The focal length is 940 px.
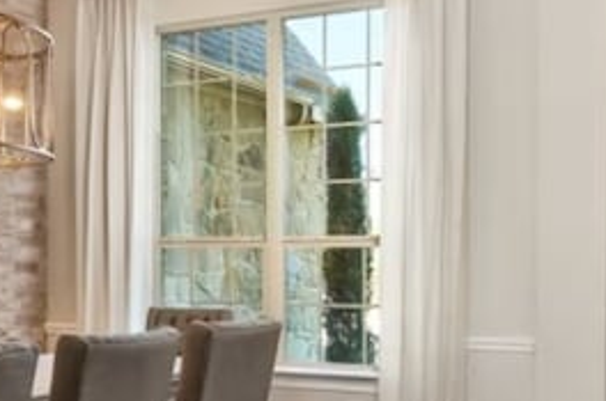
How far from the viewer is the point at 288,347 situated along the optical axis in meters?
5.53

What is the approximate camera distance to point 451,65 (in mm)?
4938

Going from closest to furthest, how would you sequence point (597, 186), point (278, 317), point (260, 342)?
point (260, 342)
point (597, 186)
point (278, 317)

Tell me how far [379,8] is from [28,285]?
2.94 m

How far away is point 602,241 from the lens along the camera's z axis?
14.1ft

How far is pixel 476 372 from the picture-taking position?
488 centimetres

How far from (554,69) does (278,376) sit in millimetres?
2332

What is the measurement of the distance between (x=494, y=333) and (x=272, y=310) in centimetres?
140

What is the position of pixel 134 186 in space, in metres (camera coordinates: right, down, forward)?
(-1.04, -0.08, 5.95)

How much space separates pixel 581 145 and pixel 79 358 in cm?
263

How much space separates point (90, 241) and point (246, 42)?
5.23 feet

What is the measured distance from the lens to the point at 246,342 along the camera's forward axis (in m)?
3.55

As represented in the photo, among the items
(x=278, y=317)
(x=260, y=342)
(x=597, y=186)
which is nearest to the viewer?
(x=260, y=342)

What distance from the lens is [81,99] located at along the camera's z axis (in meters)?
6.19

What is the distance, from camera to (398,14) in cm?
509

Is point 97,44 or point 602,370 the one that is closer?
point 602,370

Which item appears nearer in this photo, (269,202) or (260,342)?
(260,342)

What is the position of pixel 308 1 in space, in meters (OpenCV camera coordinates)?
(0.04, -1.15, 5.57)

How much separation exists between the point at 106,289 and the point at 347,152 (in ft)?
5.89

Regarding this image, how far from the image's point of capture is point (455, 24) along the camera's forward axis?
4.94 m

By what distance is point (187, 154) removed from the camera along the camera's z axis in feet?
19.9

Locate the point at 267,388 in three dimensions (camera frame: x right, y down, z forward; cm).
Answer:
(-14, 76, 375)
